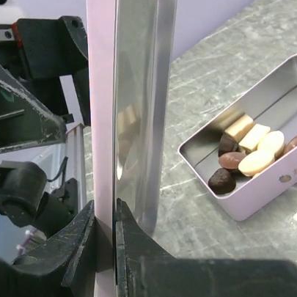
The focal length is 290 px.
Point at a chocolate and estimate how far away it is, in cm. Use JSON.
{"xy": [250, 149], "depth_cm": 35.0}
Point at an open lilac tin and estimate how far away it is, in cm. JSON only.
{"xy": [288, 181], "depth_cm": 30.4}
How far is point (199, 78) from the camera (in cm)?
53.3
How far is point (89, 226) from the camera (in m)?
0.109
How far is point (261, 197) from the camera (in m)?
0.307
